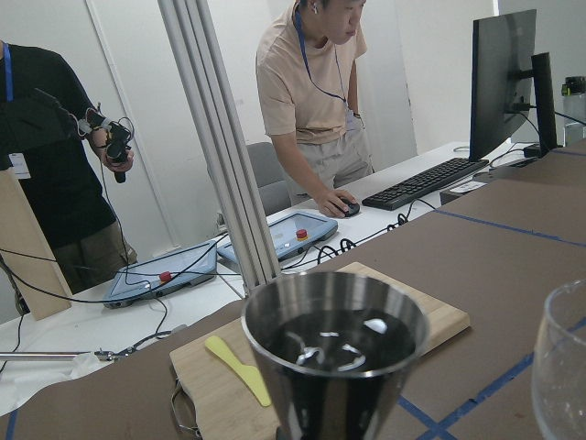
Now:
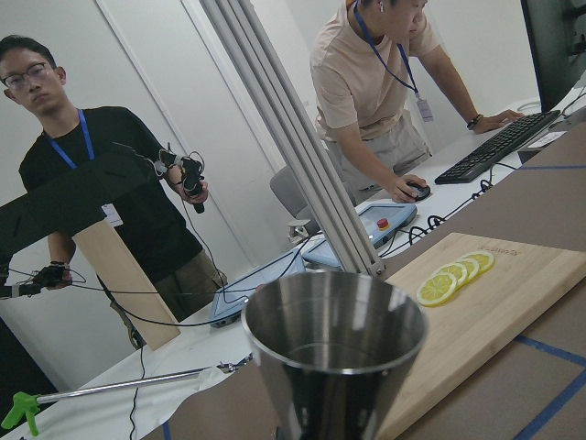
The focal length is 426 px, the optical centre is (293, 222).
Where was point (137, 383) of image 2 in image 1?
[7, 356]
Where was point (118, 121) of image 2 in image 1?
[47, 67]
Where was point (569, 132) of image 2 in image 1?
[487, 185]
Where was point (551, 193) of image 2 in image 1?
[453, 243]
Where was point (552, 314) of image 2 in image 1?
[418, 367]
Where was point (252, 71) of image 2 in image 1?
[183, 55]
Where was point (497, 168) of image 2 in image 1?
[418, 204]
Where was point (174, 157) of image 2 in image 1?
[102, 119]
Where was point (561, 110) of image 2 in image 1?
[490, 160]
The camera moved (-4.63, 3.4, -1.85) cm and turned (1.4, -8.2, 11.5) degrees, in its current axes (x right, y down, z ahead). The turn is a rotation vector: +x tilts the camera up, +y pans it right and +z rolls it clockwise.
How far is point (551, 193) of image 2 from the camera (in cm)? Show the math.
In image 1: (453, 243)
Lens distortion: small
Corrected for the turn = (453, 243) rotated by (-1.4, 8.2, -11.5) degrees = (529, 214)
Parallax in x = 529 - 551 = -22 px
Pixels from centre = 529 - 293 = 236 px
Depth = (focal length * move right - pixels from centre * move ahead) / parallax = (426 * (-4.63) - 236 * (-1.85)) / (-22) = (-1972.38 - (-436.6)) / (-22) = -1535.78 / (-22) = 69.8 cm
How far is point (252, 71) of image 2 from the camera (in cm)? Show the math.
In image 1: (183, 55)
Lens distortion: small
Corrected for the turn = (183, 55) rotated by (-1.4, 8.2, -11.5) degrees = (218, 90)
Parallax in x = 218 - 252 = -34 px
Pixels from centre = 218 - 293 = -75 px
Depth = (focal length * move right - pixels from centre * move ahead) / parallax = (426 * (-4.63) - (-75) * (-1.85)) / (-34) = (-1972.38 - 138.75) / (-34) = -2111.13 / (-34) = 62.1 cm
